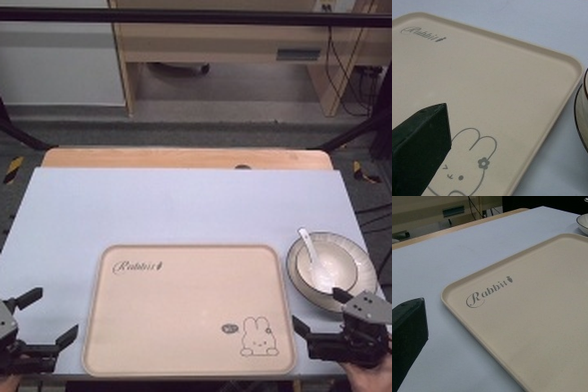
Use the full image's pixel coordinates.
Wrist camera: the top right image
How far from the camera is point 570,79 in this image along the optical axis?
0.242 metres

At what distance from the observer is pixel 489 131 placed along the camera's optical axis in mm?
211

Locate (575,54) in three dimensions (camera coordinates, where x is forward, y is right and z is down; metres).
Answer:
(0.277, 0.130, -0.067)

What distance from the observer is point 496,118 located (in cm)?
22.1

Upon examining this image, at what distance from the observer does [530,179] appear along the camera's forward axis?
17.0cm

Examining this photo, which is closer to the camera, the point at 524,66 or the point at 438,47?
the point at 524,66

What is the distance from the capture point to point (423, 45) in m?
0.354

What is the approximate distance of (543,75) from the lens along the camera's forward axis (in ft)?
0.836

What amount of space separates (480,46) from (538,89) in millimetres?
138

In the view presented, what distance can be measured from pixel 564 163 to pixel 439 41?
288 millimetres

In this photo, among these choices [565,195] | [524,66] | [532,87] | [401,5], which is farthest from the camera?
[401,5]

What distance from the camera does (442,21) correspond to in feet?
1.308

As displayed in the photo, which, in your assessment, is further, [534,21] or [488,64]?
[534,21]

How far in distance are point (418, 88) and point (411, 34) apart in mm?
159

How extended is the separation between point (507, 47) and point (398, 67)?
0.544ft

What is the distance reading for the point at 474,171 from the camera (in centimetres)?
18.4

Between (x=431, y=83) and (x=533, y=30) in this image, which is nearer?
(x=431, y=83)

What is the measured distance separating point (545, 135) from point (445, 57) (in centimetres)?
20.8

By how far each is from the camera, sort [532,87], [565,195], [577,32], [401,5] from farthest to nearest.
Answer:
1. [401,5]
2. [577,32]
3. [532,87]
4. [565,195]

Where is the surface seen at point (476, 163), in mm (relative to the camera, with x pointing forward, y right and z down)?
(189, -12, 62)

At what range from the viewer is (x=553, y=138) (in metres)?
0.191

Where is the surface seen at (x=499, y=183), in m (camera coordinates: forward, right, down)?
(0.172, 0.009, 0.075)

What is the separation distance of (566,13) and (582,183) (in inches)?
12.97
